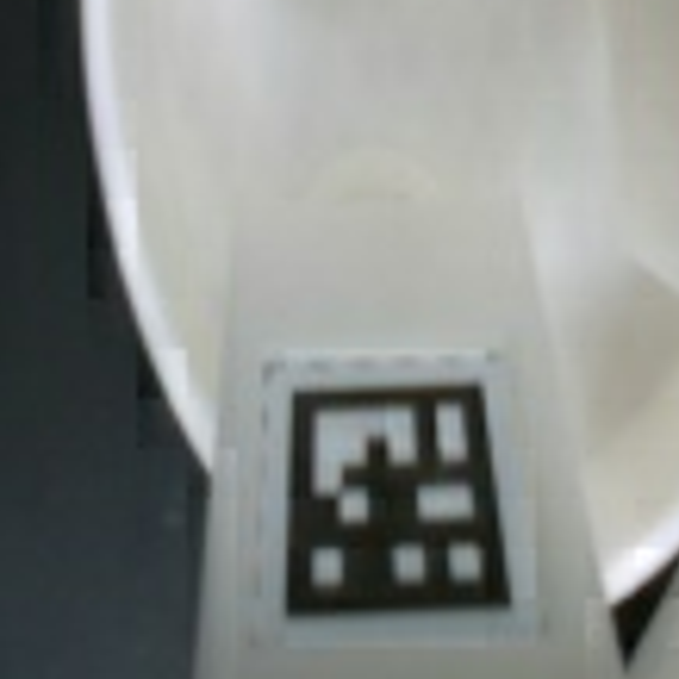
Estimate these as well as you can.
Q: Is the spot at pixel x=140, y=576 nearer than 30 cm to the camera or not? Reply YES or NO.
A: YES.
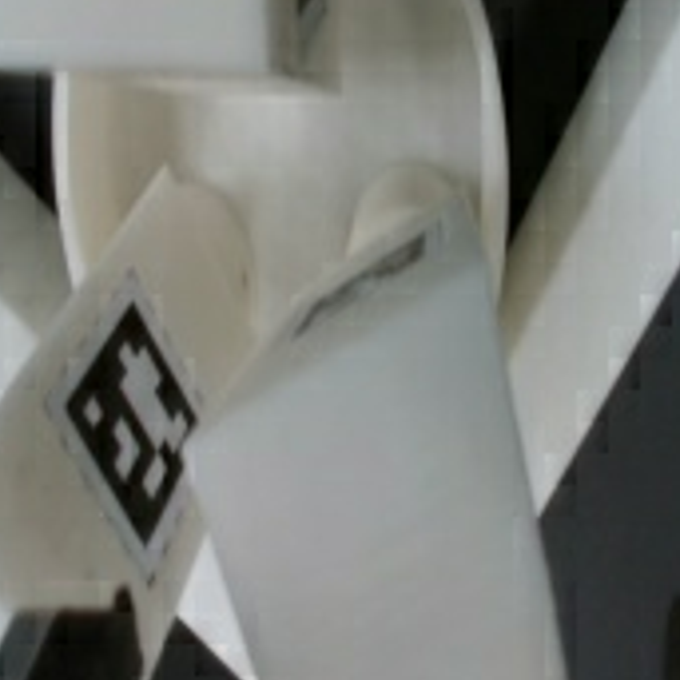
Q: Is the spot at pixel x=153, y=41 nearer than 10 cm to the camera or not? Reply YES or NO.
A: YES.
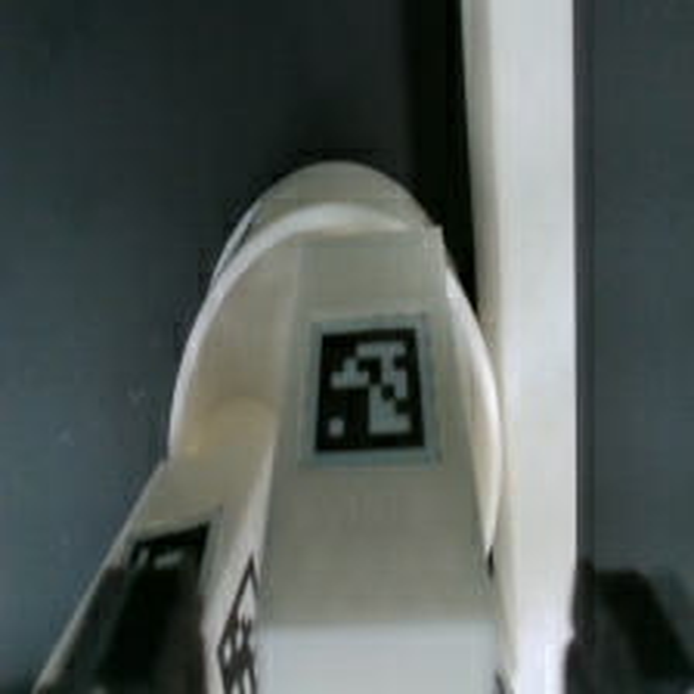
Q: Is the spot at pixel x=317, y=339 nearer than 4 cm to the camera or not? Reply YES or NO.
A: NO.
